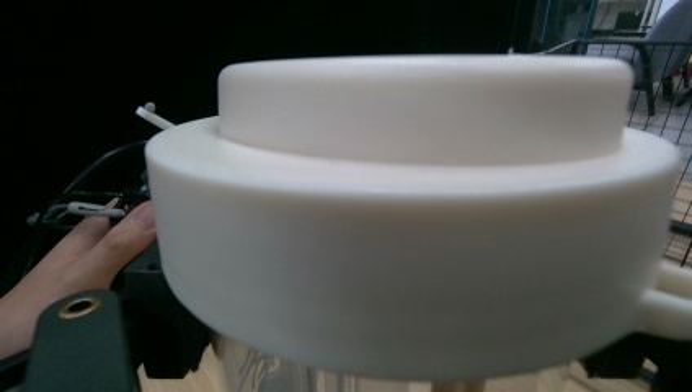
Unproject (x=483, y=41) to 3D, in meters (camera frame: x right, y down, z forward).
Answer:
(0.515, -0.571, 1.309)

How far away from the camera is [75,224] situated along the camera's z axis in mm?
257

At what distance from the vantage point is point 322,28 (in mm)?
1144

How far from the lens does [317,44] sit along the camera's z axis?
114.6 cm

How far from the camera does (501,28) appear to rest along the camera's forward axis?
1.252m

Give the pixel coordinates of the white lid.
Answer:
[408,203]

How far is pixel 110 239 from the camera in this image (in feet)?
0.681

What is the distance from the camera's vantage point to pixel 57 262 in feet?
0.725

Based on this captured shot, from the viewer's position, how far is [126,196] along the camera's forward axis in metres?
0.240

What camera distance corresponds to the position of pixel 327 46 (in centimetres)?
117.8

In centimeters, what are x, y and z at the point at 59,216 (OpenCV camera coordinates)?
(-20.5, 1.5, 25.3)
